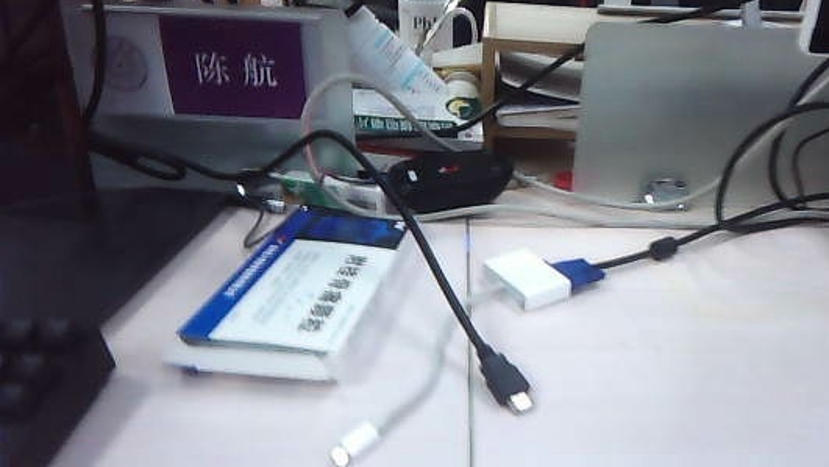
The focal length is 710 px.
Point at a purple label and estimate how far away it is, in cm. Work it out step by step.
Position in the image: (230, 67)
Opposite edges: (165, 64), (303, 70)
Apparent size = √((303 − 165)² + (70 − 64)²) = 138 px
Actual size ≈ 10.7 cm
Depth = focal length × actual size ÷ apparent size = 710 × 10.7 ÷ 138 = 55.1 cm
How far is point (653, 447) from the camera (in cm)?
37.1
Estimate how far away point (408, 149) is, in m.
0.65
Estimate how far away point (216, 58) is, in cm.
57.0
